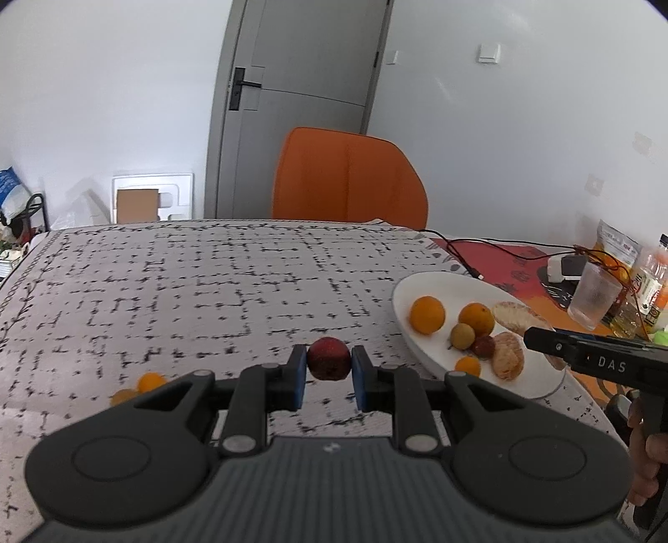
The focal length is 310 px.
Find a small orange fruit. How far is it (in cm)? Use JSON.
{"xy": [428, 312], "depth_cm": 30.2}
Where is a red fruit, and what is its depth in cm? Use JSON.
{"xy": [328, 357], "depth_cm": 14.5}
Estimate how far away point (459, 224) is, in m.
1.14
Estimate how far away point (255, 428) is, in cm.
6.5
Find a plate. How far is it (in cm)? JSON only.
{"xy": [539, 379], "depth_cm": 25.1}
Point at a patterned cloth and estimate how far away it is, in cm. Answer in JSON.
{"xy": [103, 306], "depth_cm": 25.1}
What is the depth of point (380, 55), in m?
1.46
